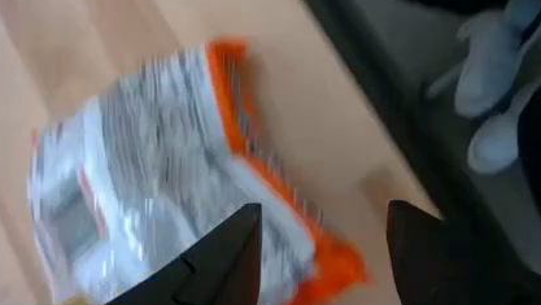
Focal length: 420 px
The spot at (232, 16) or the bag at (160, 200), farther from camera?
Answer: the spot at (232, 16)
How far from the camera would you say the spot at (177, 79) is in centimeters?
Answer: 17.8 centimeters
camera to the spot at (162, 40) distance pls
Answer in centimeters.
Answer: 21.6 centimeters
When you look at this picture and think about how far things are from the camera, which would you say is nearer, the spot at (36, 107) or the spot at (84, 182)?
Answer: the spot at (84, 182)
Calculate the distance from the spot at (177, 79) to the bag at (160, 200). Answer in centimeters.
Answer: 5.6 centimeters
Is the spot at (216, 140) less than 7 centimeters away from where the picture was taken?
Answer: no
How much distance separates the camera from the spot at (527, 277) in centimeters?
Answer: 6.5 centimeters
